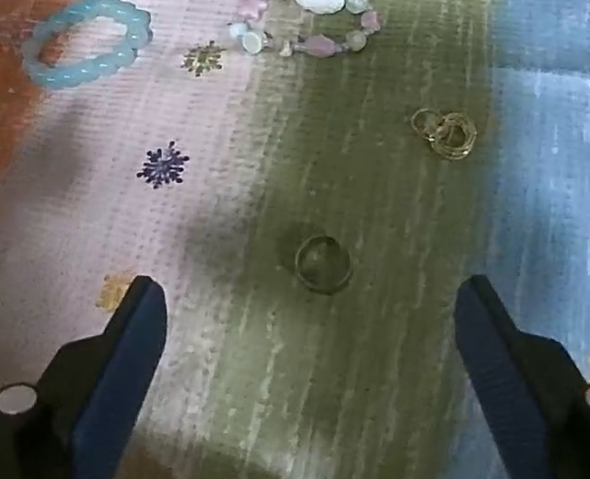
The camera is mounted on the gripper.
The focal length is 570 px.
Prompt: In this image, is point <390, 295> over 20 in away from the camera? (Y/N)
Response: N

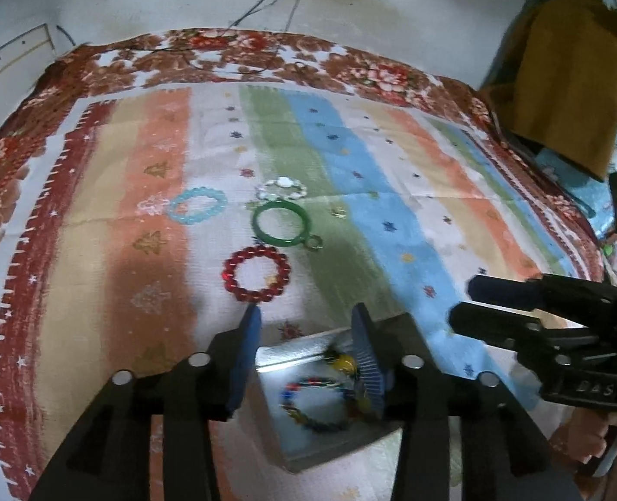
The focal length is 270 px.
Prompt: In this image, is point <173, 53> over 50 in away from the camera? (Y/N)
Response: N

